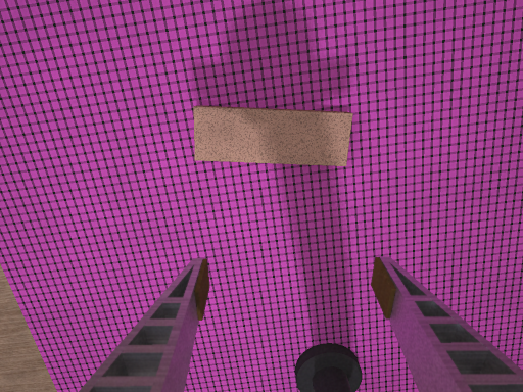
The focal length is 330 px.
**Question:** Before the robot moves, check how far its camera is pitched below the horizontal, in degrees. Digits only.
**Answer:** 72

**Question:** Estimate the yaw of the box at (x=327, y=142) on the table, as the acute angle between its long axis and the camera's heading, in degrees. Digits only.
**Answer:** 85

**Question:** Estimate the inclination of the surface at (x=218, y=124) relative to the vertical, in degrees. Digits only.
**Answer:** 90

